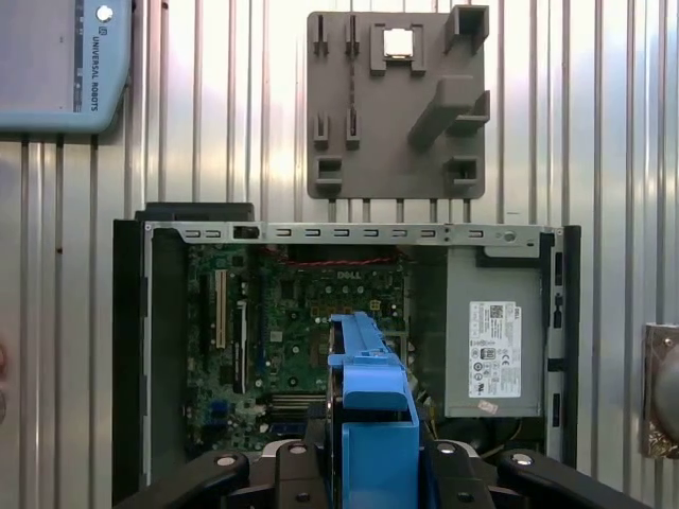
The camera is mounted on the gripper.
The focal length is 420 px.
Straight-line distance, the blue plastic bracket at (373, 410) to the silver power supply at (493, 339): 24.9 cm.
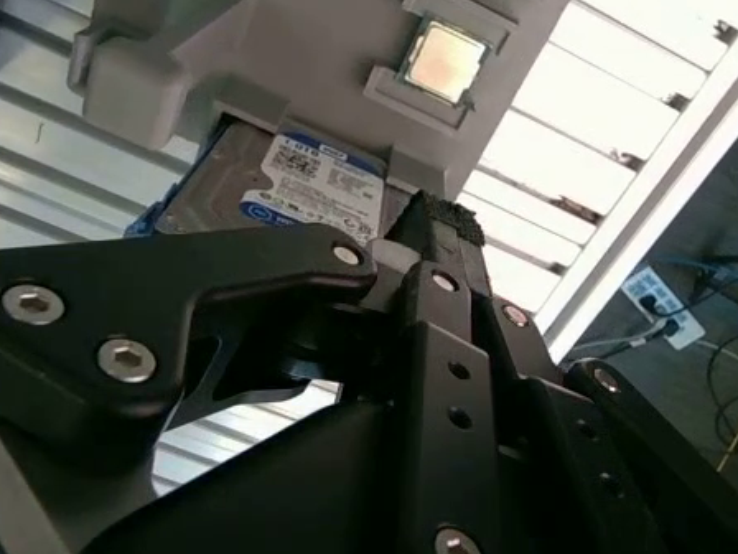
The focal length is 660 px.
Straight-line distance, the disk at (290, 183) to pixel (396, 206): 5.6 cm.
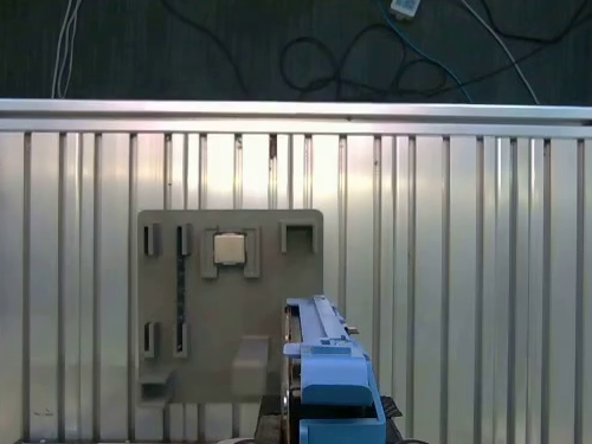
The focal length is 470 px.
Straight-line distance, pixel (185, 47) to the blue bracket at (333, 414): 143.1 cm.
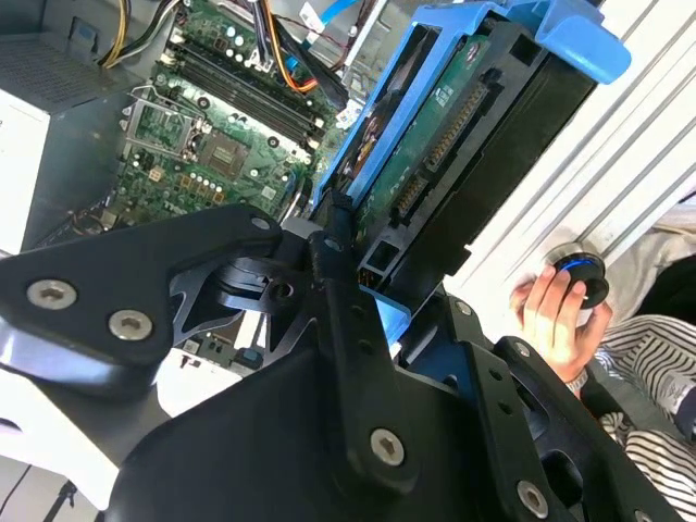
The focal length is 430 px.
Straight-line distance, the disk at (457, 131) to pixel (56, 34): 44.2 cm.
